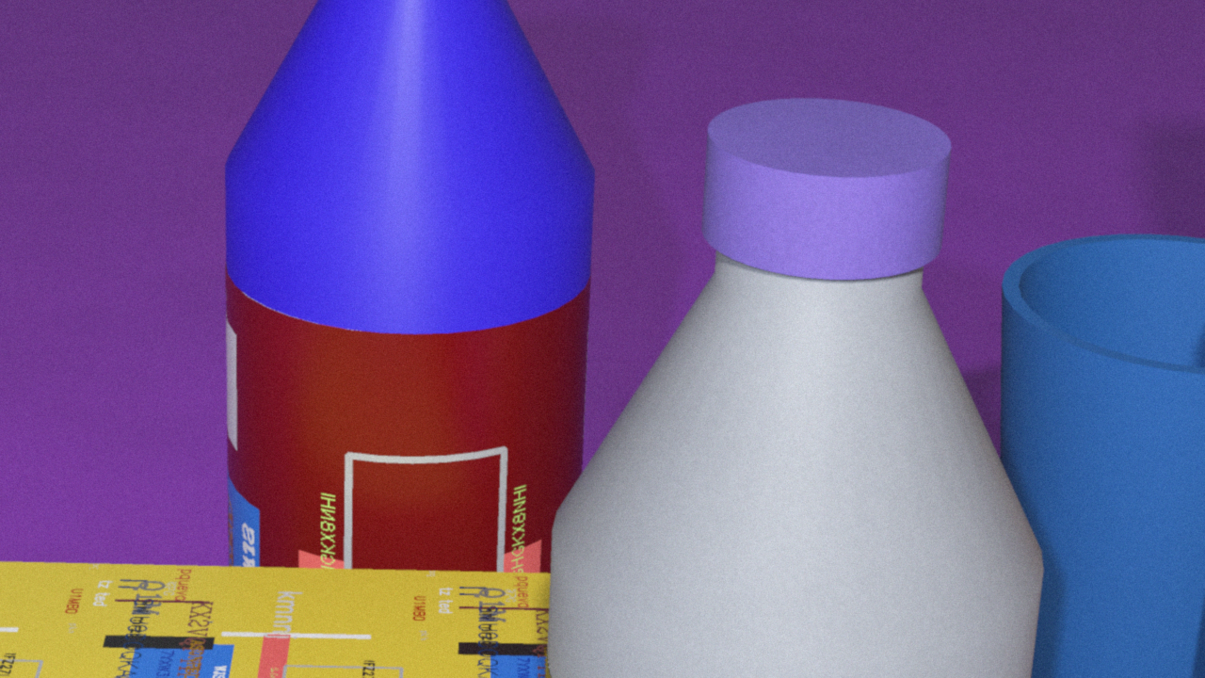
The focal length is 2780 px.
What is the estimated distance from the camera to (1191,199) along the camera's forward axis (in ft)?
2.88

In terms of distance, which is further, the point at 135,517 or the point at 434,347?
the point at 135,517

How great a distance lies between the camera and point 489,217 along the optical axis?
0.47 m

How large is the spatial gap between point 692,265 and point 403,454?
13.21 inches

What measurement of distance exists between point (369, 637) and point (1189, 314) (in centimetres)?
17.4

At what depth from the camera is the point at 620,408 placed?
2.332 feet

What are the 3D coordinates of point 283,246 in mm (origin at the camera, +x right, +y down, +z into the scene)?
(-54, -16, 470)

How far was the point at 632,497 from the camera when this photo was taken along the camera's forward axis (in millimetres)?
347

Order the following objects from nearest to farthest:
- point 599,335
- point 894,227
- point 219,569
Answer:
point 894,227, point 219,569, point 599,335

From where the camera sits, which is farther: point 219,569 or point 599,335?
point 599,335

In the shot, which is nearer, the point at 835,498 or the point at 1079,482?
the point at 835,498

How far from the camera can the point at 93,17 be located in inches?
39.61

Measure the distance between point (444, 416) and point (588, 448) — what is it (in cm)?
21.3

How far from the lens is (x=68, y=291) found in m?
0.77

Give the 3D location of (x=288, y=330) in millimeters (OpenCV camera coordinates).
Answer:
(-54, -2, 475)

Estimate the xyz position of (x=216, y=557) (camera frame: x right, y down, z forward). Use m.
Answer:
(-0.087, 0.049, 0.626)

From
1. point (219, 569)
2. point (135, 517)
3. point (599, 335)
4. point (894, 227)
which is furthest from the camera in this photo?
point (599, 335)

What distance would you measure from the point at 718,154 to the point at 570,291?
0.15 meters

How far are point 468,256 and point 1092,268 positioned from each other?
12.6 centimetres

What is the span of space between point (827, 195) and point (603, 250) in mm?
484

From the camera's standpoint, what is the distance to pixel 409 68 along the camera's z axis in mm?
465

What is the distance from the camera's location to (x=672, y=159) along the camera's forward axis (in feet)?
2.92

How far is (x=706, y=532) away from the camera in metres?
0.34
